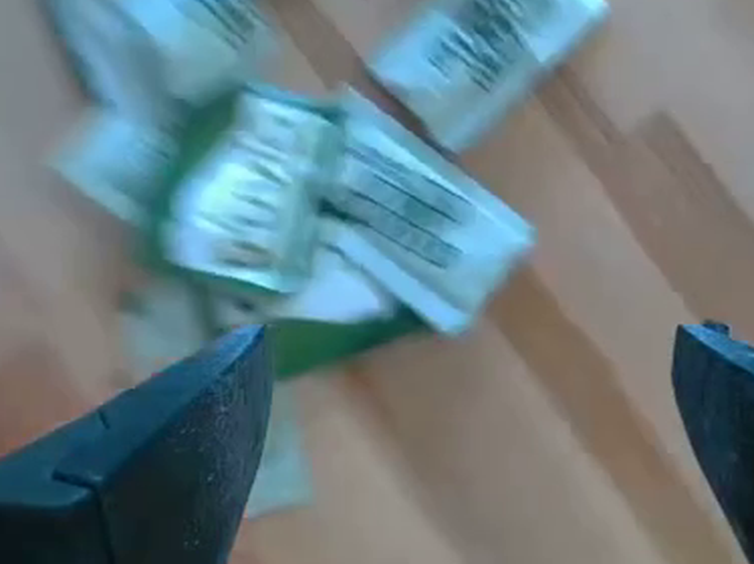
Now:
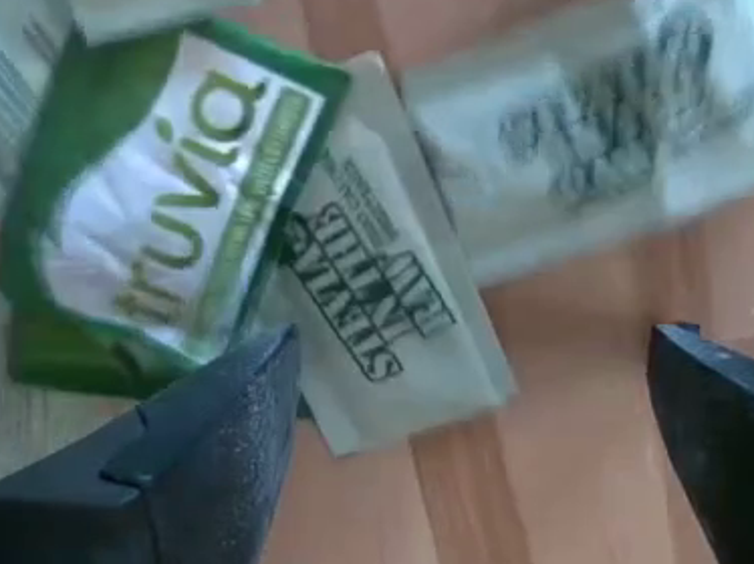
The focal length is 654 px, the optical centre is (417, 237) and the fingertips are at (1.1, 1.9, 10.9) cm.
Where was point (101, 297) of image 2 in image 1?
[214, 256]
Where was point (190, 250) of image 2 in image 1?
[270, 216]
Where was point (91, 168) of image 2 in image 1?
[198, 179]
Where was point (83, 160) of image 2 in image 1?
[191, 176]
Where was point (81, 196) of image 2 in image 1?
[196, 196]
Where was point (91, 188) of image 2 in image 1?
[202, 190]
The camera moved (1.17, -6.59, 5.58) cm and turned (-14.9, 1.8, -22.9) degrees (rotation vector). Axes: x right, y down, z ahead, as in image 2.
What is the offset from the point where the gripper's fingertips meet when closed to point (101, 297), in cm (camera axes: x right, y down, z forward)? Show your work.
Match in image 1: (214, 256)
Lens distortion: small
Without the rotation = (214, 256) rotated by (14.9, -1.8, 22.9) degrees = (226, -4)
Parallax in y = -4 − 297 = -301 px
Pixels from centre = -4 − 237 = -241 px
Depth = (focal length × move down − pixels from centre × move ahead) / parallax = (654 × (-6.59) − (-241) × 5.58) / (-301) = (-4309.86 − (-1344.78)) / (-301) = -2965.08 / (-301) = 9.9 cm
Right of the camera = (x − centre x) × depth / focal length = (101 − 417) × 9.9 / 654 = -4.8 cm
Down from the camera = (y − centre y) × depth / focal length = (297 − 237) × 9.9 / 654 = 0.9 cm
Offset = (right, down, depth) − fingertips = (-4.8, 0.9, 9.9) − (1.1, 1.9, 10.9) = (-5.9, -1.0, -1.0) cm
If I closed now, would that point be between the fingertips? no
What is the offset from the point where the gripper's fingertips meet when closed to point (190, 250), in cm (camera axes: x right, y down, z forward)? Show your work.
Match in image 1: (270, 216)
Lens distortion: small
Without the rotation = (270, 216) rotated by (14.9, -1.8, 22.9) degrees = (296, -21)
Parallax in y = -21 − 250 = -271 px
Pixels from centre = -21 − 237 = -258 px
Depth = (focal length × move down − pixels from centre × move ahead) / parallax = (654 × (-6.59) − (-258) × 5.58) / (-271) = (-4309.86 − (-1439.64)) / (-271) = -2870.22 / (-271) = 10.6 cm
Right of the camera = (x − centre x) × depth / focal length = (190 − 417) × 10.6 / 654 = -3.7 cm
Down from the camera = (y − centre y) × depth / focal length = (250 − 237) × 10.6 / 654 = 0.2 cm
Offset = (right, down, depth) − fingertips = (-3.7, 0.2, 10.6) − (1.1, 1.9, 10.9) = (-4.8, -1.7, -0.3) cm
If I closed now, would that point be between the fingertips? maybe
